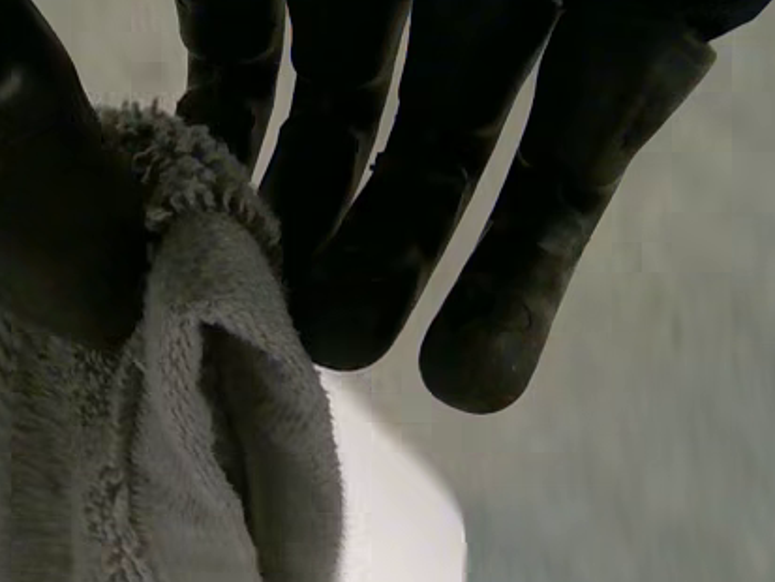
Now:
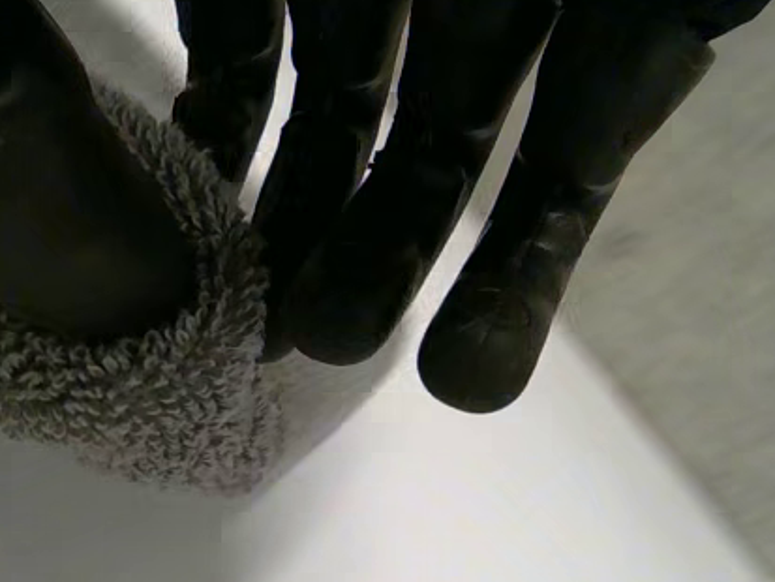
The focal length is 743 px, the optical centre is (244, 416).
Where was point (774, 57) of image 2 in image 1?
out of view
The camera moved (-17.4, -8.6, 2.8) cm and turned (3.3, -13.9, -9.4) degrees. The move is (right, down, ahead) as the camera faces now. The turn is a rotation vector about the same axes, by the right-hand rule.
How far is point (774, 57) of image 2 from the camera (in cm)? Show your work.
Same point in image 1: out of view, so can't triangulate
Depth by eye ≈ 49.8 cm
